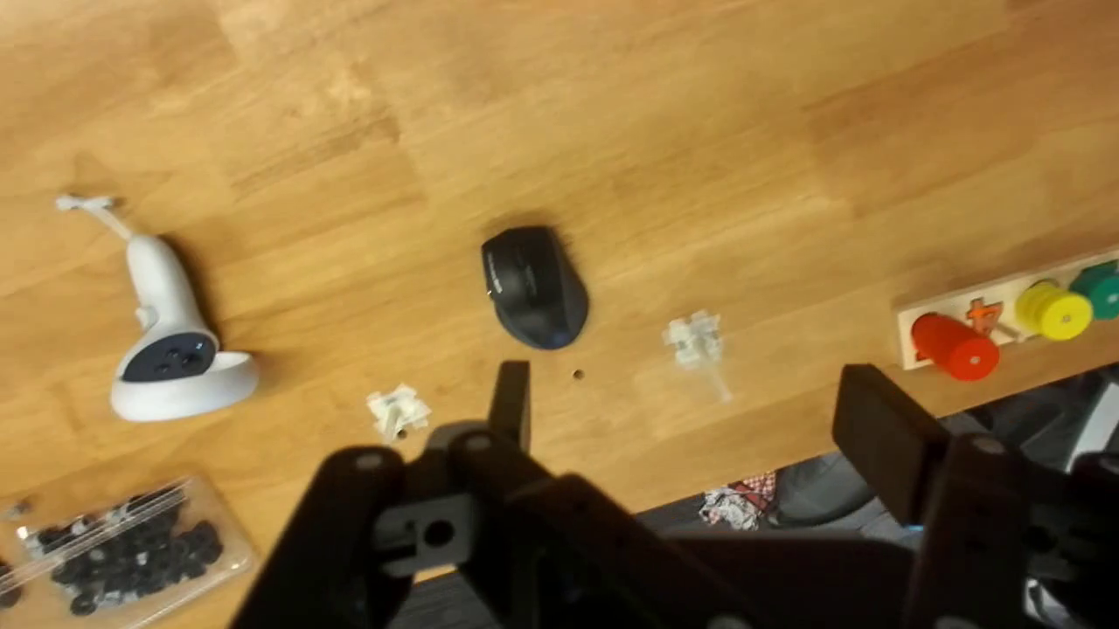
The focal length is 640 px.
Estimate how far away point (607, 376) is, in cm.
52.8
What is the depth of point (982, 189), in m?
0.48
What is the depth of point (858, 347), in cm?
52.6
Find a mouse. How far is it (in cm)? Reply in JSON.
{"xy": [535, 288], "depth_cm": 46.5}
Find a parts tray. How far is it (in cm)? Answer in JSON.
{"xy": [233, 549], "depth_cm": 56.9}
